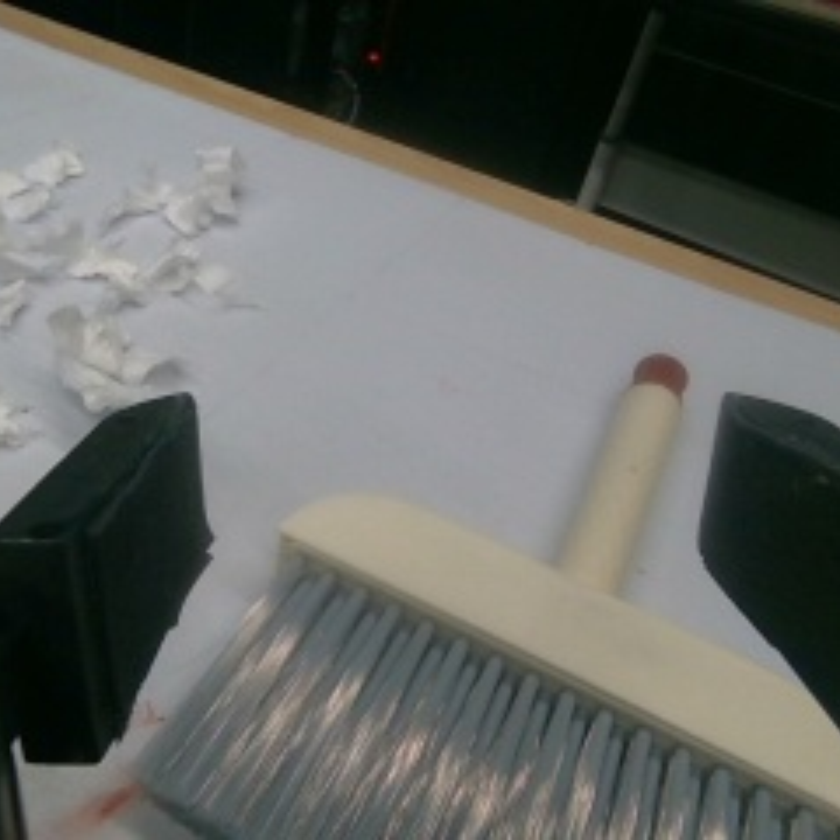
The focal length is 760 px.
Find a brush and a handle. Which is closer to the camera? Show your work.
Brush: pixel (439, 694), depth ~ 18.5 cm
Handle: pixel (645, 421), depth ~ 28.6 cm
Compare the depths: 18.5 < 28.6
Answer: brush
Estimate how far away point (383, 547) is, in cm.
20.4
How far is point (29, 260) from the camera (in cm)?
31.7
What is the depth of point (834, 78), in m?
1.370
